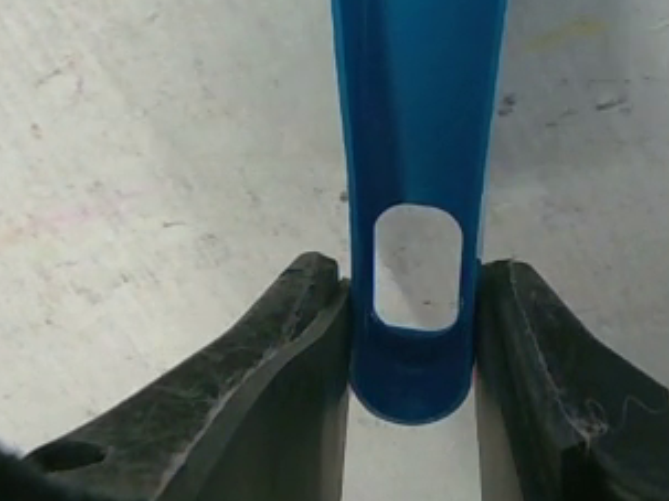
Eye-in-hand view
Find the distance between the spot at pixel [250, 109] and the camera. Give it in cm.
16.3
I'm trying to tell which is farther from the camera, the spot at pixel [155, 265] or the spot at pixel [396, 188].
spot at pixel [155, 265]
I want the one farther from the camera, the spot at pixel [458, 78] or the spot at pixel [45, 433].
spot at pixel [45, 433]
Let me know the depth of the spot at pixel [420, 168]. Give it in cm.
12.8
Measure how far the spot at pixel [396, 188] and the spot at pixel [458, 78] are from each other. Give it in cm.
1.8
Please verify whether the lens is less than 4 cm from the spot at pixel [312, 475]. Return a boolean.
False
